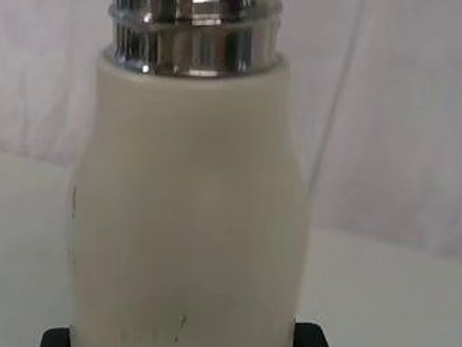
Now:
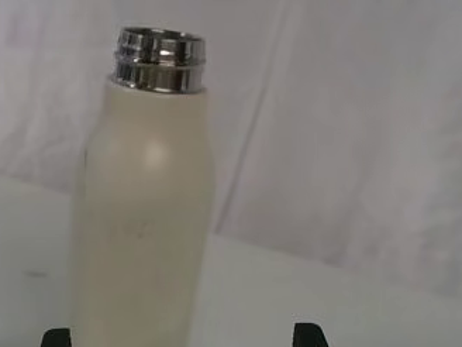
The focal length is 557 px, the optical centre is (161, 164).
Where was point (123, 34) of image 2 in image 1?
out of view
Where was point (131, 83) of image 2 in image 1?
[143, 65]
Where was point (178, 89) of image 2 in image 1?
[231, 69]
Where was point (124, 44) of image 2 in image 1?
out of view
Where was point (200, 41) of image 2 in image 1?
out of view
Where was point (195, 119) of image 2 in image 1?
[268, 122]
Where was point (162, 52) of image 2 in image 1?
out of view
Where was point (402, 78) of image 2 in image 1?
out of view
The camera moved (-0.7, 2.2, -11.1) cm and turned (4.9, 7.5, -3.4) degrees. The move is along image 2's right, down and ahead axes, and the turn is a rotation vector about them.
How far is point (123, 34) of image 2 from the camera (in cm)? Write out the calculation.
Match in image 1: out of view, so can't triangulate
Depth by eye ≈ 23.7 cm
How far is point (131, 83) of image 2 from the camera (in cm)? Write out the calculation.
Match in image 1: (143, 65)
Lens distortion: small
With the camera's turn undone = (143, 65) rotated by (-4.9, -7.5, 3.4) degrees = (74, 110)
Parallax in x = 74 − 131 = -57 px
Pixels from centre = 74 − 161 = -87 px
Depth = (focal length × move right − pixels from centre × move ahead) ÷ parallax = (557 × (-0.7) − (-87) × (-11.1)) ÷ (-57) = (-389.9 − 965.7) ÷ (-57) = -1355.6 ÷ (-57) = 23.8 cm
